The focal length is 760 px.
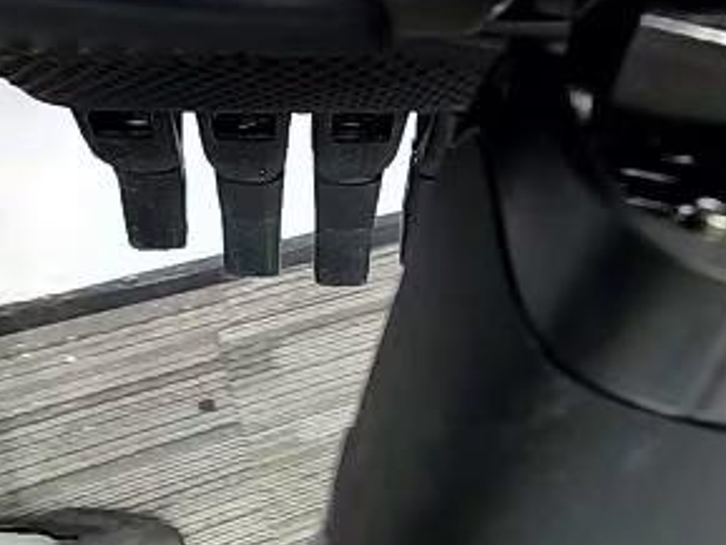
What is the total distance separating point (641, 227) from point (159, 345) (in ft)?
1.733

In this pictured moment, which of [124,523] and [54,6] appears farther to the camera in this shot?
[124,523]

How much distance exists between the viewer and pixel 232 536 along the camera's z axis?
56.4cm

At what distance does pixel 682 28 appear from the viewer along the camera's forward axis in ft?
0.180

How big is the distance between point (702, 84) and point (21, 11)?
0.051 meters

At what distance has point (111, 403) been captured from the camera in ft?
1.771

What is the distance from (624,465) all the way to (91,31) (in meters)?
0.051

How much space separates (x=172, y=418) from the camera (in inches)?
21.73

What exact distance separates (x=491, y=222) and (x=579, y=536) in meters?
0.025

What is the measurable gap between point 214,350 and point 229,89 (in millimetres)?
492

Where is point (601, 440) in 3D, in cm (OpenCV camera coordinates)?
(1.7, 1.2, 5.5)

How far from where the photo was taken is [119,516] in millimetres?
541

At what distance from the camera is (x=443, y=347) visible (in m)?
0.061

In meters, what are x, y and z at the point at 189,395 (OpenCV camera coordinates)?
(-0.128, 0.089, 0.555)

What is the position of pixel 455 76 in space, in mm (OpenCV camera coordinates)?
(10, -20, 79)

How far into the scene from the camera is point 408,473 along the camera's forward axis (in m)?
0.066

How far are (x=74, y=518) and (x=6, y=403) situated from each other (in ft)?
0.308

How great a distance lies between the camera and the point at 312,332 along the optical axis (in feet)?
1.902

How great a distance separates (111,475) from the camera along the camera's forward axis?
0.540 m
